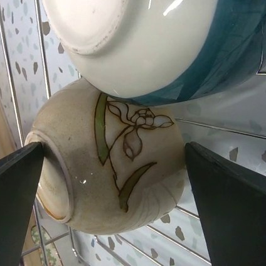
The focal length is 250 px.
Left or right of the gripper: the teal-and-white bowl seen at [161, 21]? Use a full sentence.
Compared with the jaws, the teal-and-white bowl seen at [161, 21] is off to the right.

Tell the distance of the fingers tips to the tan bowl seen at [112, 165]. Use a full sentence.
Measured at the fingertips, my distance to the tan bowl seen at [112, 165] is 2.2 cm.

